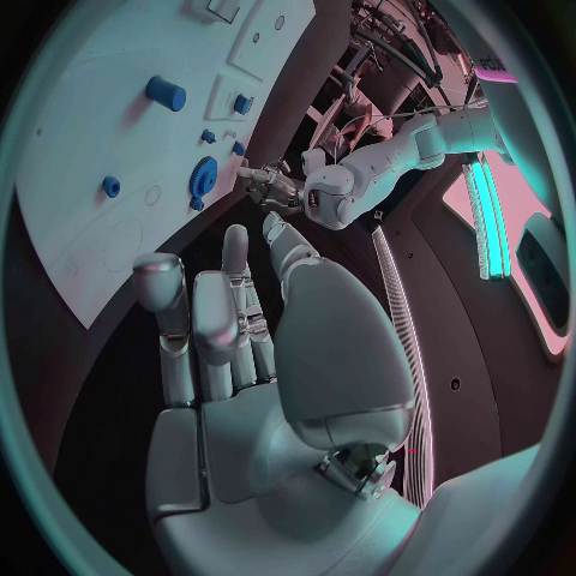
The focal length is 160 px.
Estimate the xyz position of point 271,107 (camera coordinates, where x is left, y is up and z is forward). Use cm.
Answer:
(2.7, 33.3, 28.3)

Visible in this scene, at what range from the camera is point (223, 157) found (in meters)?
0.261

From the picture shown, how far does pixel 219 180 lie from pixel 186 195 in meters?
0.098

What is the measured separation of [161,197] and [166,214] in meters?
0.034

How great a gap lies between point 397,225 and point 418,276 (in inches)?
40.98

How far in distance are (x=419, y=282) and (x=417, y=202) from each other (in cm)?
128.5

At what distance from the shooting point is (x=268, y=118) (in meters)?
0.309

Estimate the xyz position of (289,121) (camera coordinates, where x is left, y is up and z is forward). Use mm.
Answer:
(-22, 461, 447)

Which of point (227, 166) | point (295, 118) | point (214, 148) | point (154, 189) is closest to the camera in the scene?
point (154, 189)

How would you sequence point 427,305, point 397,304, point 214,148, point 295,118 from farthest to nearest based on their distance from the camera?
point 397,304
point 427,305
point 295,118
point 214,148

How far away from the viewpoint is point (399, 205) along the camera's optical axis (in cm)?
232.4

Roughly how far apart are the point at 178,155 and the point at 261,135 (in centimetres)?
26.6

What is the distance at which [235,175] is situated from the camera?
363mm

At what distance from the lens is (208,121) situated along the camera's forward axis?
164 millimetres

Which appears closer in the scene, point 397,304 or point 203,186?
point 203,186

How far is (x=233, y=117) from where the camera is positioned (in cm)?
19.7

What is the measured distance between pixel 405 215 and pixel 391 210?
426 mm

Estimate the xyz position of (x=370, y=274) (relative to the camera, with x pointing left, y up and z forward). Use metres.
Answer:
(-1.063, 0.136, 1.813)

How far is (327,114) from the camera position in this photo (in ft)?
3.738

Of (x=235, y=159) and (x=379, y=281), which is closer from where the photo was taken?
(x=235, y=159)

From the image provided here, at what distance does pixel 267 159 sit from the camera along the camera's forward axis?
1.633 ft

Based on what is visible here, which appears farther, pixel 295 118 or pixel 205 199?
pixel 295 118

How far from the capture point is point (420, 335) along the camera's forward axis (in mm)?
1188
